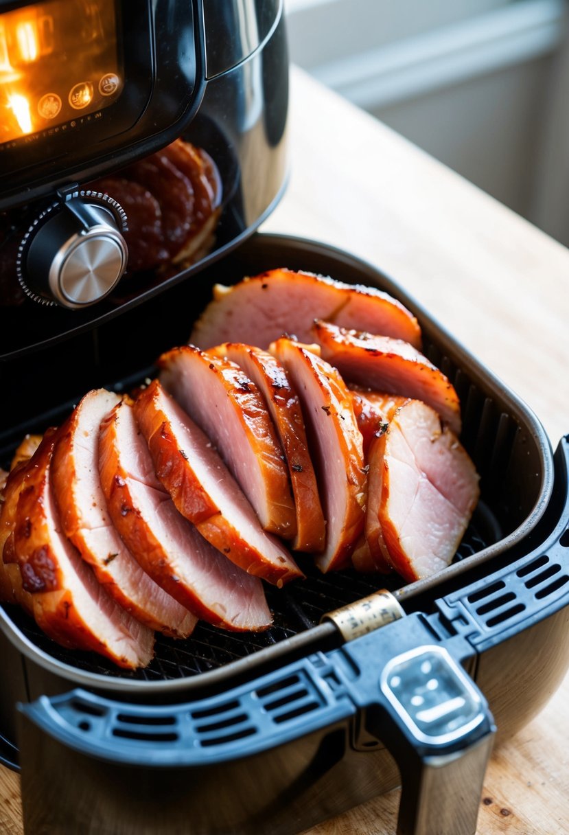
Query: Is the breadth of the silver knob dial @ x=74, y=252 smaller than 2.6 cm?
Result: No
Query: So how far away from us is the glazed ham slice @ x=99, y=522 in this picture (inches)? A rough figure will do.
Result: 26 in
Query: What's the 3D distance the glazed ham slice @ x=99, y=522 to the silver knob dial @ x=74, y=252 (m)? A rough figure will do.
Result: 0.12 m
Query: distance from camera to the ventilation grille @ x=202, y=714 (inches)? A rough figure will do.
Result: 23 in
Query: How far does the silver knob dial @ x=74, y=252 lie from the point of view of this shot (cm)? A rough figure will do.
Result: 65 cm
